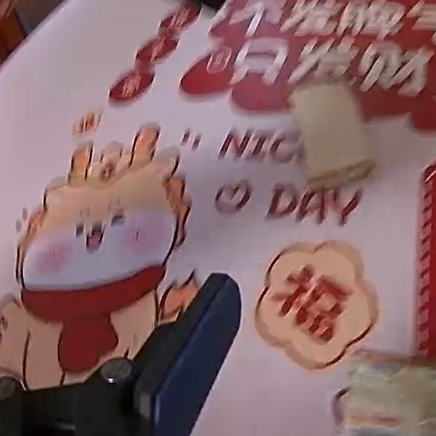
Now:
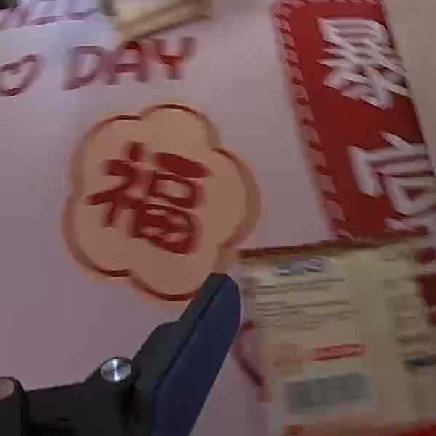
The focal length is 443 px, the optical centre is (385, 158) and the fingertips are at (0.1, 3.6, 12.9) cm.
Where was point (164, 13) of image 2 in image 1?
[339, 172]
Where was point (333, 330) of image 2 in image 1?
[388, 407]
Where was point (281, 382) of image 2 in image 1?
[349, 427]
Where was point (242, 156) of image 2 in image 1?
[374, 288]
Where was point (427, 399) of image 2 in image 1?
out of view
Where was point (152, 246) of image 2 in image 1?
[305, 333]
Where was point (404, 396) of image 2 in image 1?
out of view
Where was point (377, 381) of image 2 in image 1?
out of view
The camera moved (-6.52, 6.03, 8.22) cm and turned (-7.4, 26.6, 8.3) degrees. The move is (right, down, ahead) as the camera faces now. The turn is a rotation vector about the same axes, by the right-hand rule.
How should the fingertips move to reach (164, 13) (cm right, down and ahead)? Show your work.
Match in image 1: (339, 172)
Lens distortion: too large to triangulate
Depth ≈ 19.4 cm
Right of the camera ≈ -11.1 cm
Down from the camera ≈ -7.3 cm
From the fingertips = (right, down, depth) − fingertips = (-11.1, -7.3, 19.4) − (0.1, 3.6, 12.9) = (-11.2, -10.9, 6.5) cm
Would the fingertips close on that exact spot? no
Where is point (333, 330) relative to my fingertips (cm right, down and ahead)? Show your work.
Match in image 1: (388, 407)
Lens distortion: too large to triangulate
Depth ≈ 13.1 cm
Right of the camera ≈ -1.6 cm
Down from the camera ≈ 5.4 cm
From the fingertips = (right, down, depth) − fingertips = (-1.6, 5.4, 13.1) − (0.1, 3.6, 12.9) = (-1.7, 1.8, 0.2) cm
Would the fingertips close on that exact spot? maybe
